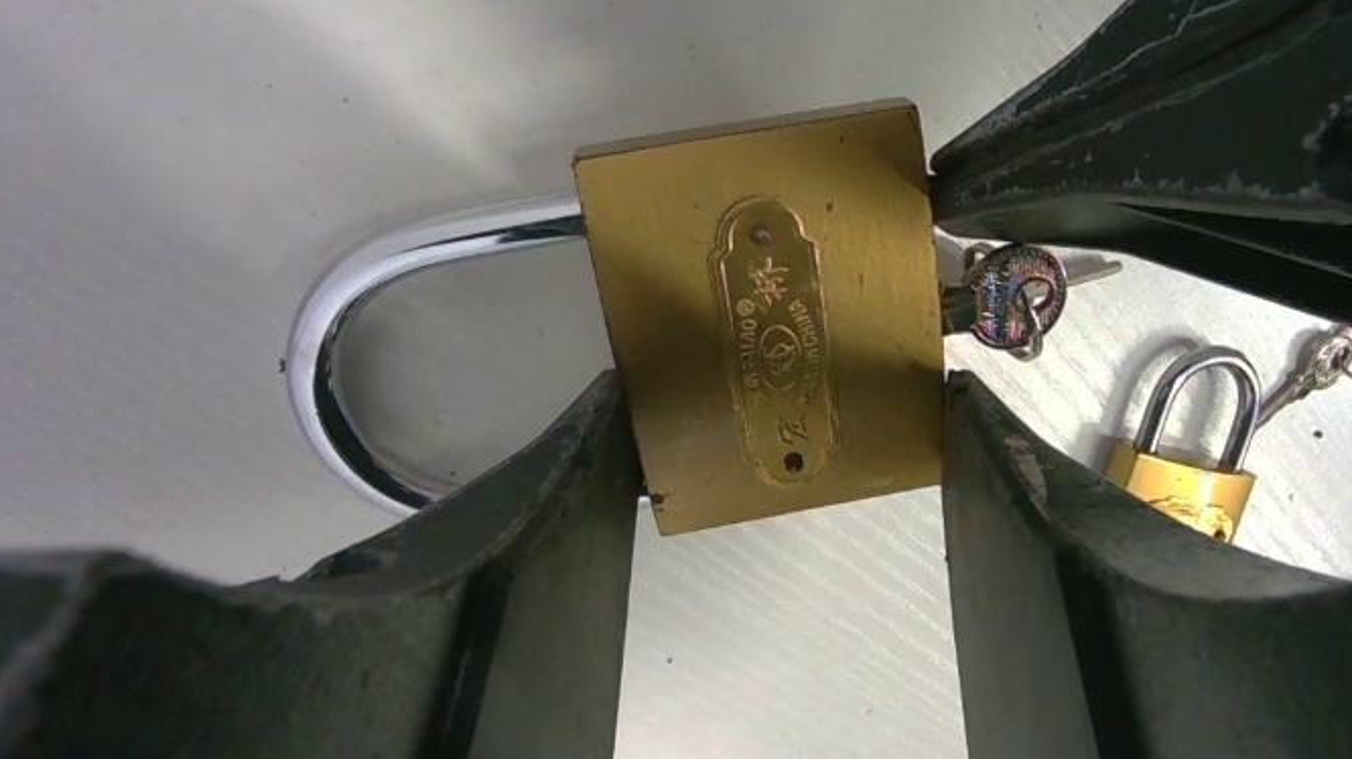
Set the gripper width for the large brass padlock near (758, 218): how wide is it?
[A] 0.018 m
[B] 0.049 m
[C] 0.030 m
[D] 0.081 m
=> [B]
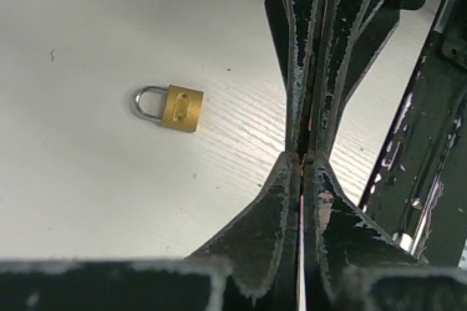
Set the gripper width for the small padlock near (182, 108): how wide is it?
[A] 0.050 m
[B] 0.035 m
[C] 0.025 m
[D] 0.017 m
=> [B]
